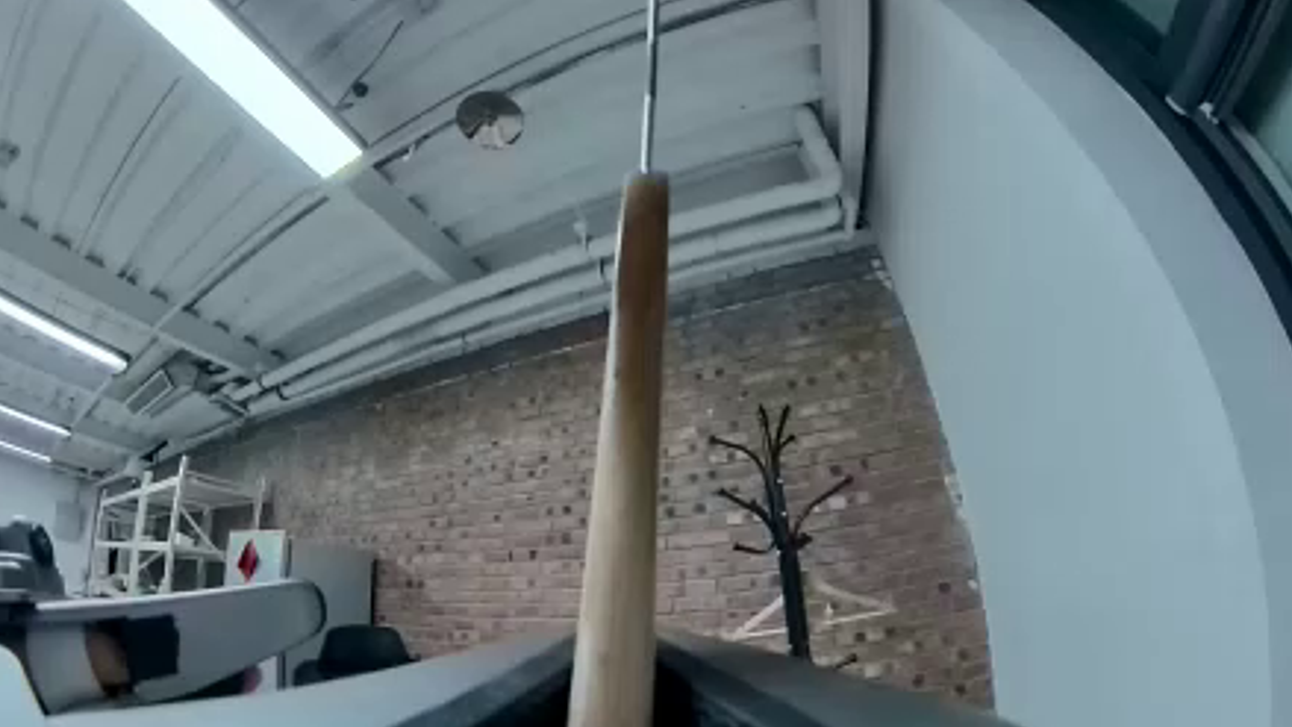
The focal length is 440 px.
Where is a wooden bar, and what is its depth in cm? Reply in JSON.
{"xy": [622, 460], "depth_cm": 9.4}
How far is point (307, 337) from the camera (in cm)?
265.4
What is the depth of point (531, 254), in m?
2.116
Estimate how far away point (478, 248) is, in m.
2.091
